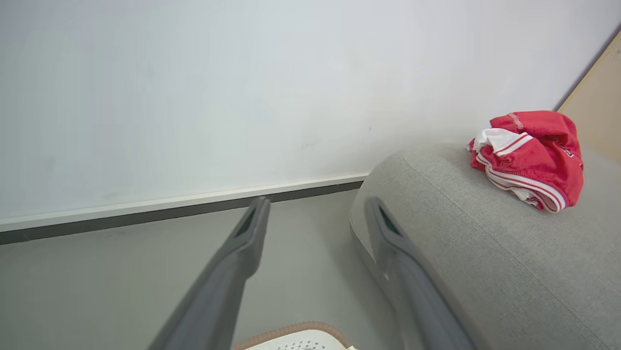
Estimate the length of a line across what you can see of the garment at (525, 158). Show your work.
True size ~ 16.4 cm
Opposite edges: (523, 111), (528, 203)
Apparent size = sqrt((528 - 523)**2 + (203 - 111)**2) = 92 px
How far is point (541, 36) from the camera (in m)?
0.795
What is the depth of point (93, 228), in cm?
55.2
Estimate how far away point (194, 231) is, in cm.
62.3
